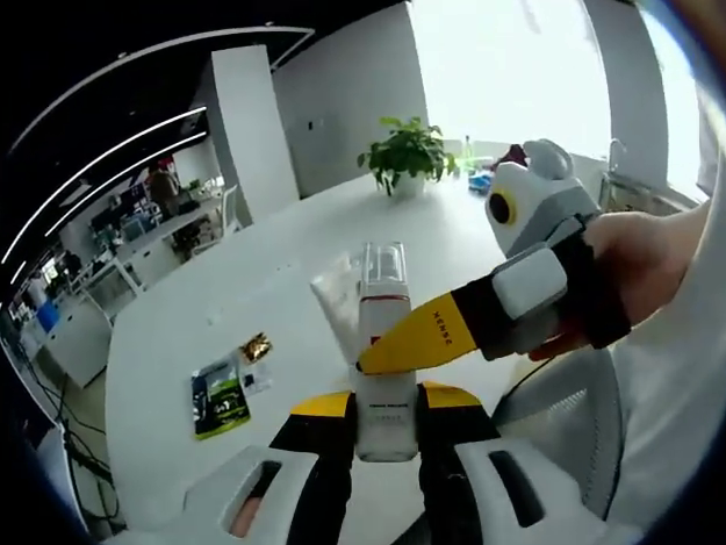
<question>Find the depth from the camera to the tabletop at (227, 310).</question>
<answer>roughly 1.8 ft</answer>
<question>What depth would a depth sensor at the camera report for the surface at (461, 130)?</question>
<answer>roughly 6.3 ft</answer>
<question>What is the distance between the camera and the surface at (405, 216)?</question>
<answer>roughly 2.7 ft</answer>
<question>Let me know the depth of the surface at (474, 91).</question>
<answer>roughly 5.3 ft</answer>
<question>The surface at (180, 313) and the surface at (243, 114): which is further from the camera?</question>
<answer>the surface at (243, 114)</answer>
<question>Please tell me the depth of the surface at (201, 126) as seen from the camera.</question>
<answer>roughly 13.5 ft</answer>
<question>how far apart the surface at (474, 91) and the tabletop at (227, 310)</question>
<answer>roughly 8.0 ft</answer>
